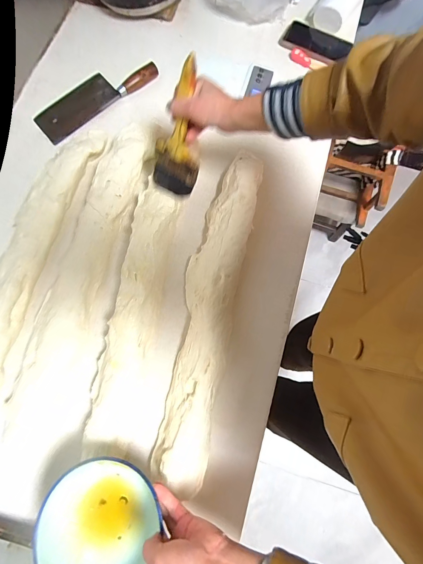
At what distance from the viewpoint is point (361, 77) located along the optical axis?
1.056ft

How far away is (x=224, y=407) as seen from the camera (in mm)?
501

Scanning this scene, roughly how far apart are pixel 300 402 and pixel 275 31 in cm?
100.7

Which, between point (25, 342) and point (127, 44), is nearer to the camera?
point (25, 342)

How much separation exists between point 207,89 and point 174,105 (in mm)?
56

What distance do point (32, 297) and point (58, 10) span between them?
2.529 ft

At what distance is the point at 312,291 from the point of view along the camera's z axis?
54.38 inches

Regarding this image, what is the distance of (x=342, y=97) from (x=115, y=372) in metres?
0.493

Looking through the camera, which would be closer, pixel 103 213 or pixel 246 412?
pixel 246 412

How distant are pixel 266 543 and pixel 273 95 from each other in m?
1.418

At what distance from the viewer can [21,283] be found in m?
0.546

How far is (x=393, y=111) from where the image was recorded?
28.7 centimetres

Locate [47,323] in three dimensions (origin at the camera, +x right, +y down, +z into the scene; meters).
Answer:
(-0.289, 0.072, 0.519)

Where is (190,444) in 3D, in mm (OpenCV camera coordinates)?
(-34, 253, 462)

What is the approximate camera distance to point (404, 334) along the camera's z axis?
7.80 inches

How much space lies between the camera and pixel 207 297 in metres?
0.498

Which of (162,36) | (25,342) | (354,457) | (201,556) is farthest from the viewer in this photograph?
(162,36)

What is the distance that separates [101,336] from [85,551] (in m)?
0.303

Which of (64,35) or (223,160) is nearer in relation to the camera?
(223,160)

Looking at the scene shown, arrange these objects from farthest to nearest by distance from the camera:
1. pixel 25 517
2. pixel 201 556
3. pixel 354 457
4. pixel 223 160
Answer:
pixel 223 160, pixel 25 517, pixel 201 556, pixel 354 457

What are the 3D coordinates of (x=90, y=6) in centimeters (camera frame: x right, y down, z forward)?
(-31.5, -71.4, 76.7)

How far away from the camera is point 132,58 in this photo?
0.761 metres

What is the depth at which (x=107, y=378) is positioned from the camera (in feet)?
1.578
